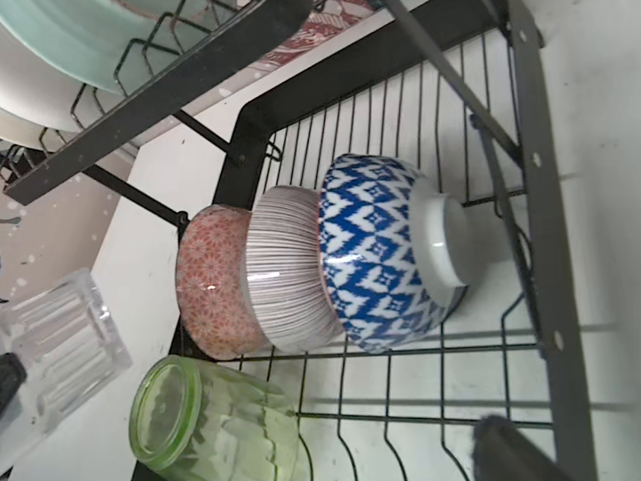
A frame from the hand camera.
farthest of the surface at 48,137 and the surface at 378,417: The surface at 378,417
camera range gap the surface at 193,198 over the surface at 621,329: 365 mm
measured depth of the surface at 357,266: 284 mm
the surface at 430,193 distance from viewpoint: 307 mm
dist the surface at 378,417 to the surface at 357,266: 102 mm
camera range to the surface at 601,137: 349 mm
